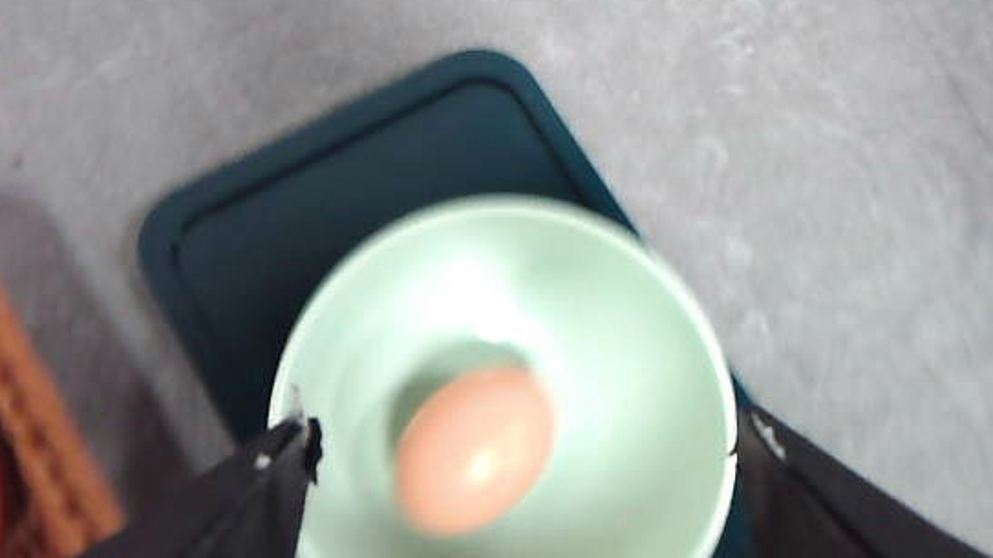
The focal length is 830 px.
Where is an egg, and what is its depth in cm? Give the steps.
Position in the image: (476, 445)
Opposite edges: (399, 503), (547, 398)
Size in the image = √((547 - 399)² + (503 - 398)²) = 181 px
Physical size ≈ 6.0 cm
Depth = focal length × physical size / size in the image = 830 × 6.0 / 181 = 27.5 cm
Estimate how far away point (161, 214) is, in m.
0.30
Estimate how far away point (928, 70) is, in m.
0.36
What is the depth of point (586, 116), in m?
0.34
